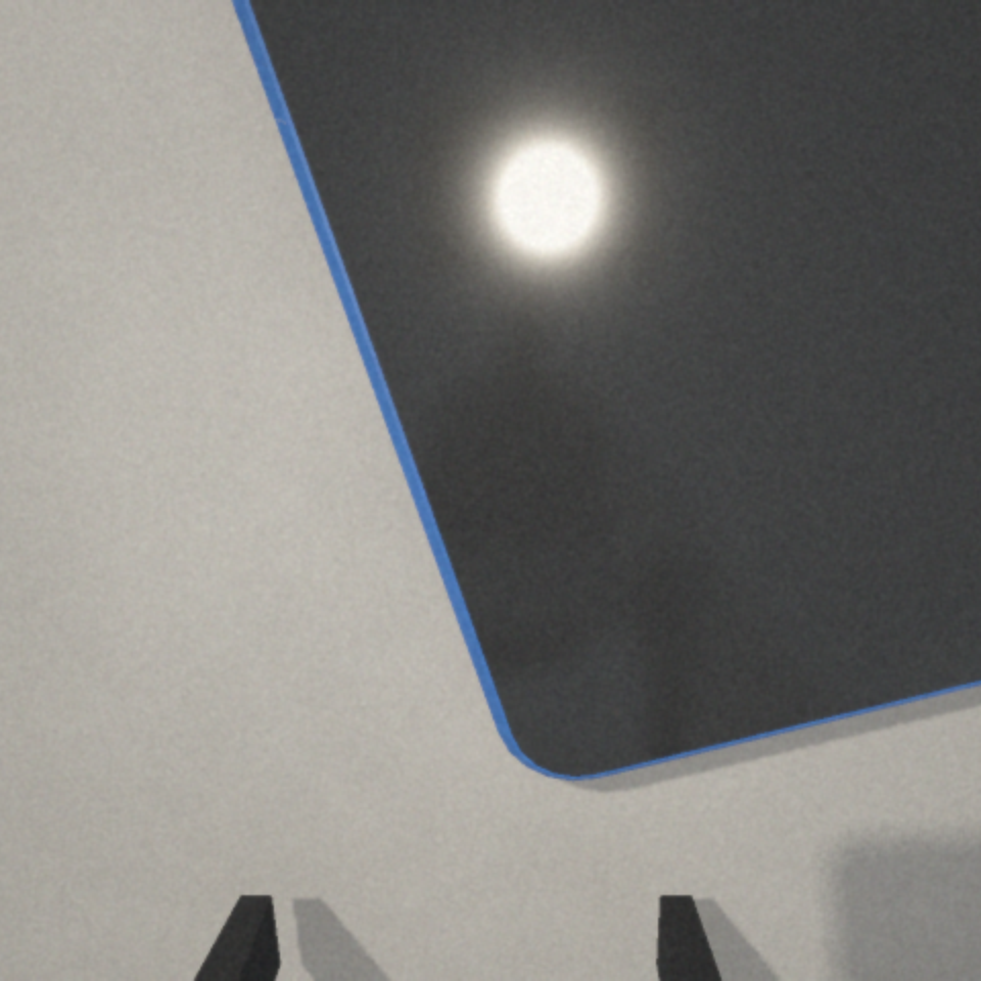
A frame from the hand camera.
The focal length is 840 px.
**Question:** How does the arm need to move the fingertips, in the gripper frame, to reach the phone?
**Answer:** Right by 1.1 inches, then up by 3.2 inches, then back by 0.1 inches

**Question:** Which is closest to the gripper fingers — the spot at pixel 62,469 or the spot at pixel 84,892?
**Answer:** The spot at pixel 84,892

